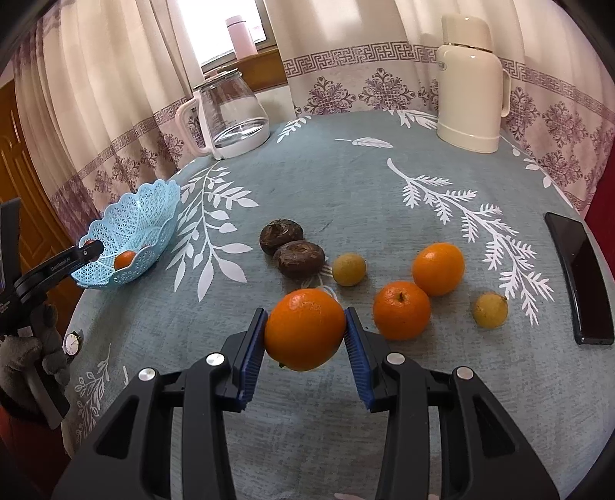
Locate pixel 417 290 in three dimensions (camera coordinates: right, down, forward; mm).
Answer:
(71, 24, 138)

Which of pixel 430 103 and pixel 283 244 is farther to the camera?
pixel 430 103

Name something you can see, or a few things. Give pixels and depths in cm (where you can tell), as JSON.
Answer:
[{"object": "cream flask", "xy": [471, 84], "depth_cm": 22.3}, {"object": "small yellow fruit", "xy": [349, 269], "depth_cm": 17.7}, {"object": "basket", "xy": [127, 215], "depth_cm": 33.0}, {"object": "cloth", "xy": [346, 185], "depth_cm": 28.6}, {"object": "big orange", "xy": [305, 329], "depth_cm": 9.6}, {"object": "phone", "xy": [578, 277]}]

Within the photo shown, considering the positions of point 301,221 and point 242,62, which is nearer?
point 301,221

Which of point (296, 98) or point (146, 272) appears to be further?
point (296, 98)

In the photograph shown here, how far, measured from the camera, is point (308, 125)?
18.96 inches

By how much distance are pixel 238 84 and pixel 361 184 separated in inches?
14.23

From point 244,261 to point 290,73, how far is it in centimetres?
50.1

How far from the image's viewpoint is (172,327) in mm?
194

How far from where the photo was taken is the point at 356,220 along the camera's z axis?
239 millimetres

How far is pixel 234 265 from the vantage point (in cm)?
23.5

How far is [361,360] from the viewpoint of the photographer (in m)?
0.078

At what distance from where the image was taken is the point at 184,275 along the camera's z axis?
0.244 m

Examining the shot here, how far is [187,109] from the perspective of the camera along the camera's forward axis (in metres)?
0.371

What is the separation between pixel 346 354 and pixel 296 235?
0.119 m

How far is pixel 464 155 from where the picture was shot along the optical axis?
28.5 cm

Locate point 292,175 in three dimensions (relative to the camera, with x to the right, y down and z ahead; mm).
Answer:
(-19, -114, 333)

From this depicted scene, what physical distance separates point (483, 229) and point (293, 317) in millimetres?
211
